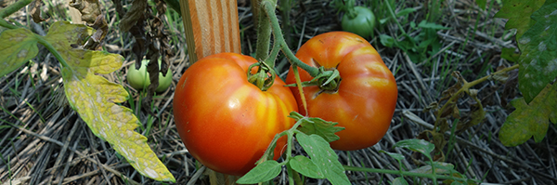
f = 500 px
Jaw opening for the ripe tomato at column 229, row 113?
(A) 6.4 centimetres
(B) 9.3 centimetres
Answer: B
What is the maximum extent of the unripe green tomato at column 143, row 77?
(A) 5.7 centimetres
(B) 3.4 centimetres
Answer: A
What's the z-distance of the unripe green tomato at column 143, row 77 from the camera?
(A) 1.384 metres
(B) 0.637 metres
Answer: B
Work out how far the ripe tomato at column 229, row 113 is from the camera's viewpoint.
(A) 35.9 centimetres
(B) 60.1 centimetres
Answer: A
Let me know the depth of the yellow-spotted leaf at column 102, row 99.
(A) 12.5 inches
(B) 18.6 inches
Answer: A
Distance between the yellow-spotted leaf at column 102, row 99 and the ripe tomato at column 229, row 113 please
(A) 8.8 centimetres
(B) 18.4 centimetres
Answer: A
